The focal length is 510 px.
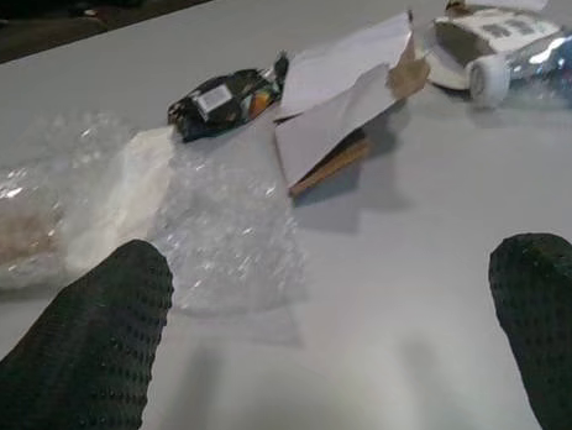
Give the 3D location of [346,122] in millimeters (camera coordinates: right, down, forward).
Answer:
(32, -50, 270)

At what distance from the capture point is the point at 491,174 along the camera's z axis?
10.90 inches

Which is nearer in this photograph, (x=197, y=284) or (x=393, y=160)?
(x=197, y=284)

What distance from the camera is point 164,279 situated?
0.317 ft

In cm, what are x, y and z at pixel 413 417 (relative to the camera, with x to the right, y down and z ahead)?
(4.2, 6.7, 16.2)

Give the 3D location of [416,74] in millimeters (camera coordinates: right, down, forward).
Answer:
(67, -72, 258)

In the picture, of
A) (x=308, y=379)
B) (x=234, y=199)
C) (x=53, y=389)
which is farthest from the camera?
(x=234, y=199)

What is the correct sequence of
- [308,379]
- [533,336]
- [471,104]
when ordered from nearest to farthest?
[533,336] < [308,379] < [471,104]

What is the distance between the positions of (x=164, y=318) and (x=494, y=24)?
14.80 inches

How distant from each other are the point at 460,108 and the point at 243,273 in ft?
0.694

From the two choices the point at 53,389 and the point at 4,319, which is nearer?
the point at 53,389

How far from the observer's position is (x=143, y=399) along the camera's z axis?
8.3 centimetres

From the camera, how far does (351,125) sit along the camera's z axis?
0.871 ft

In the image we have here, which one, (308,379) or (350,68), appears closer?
(308,379)

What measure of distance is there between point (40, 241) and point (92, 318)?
15.9 centimetres

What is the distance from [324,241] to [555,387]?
16.8 centimetres

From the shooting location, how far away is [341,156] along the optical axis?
0.870 feet

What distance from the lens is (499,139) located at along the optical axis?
30.9cm

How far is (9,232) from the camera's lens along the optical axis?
0.208 metres

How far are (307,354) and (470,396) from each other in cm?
5.9

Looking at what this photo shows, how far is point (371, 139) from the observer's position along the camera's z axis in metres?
0.324

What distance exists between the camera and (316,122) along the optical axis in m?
0.296

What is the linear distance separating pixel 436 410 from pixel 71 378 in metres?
0.135
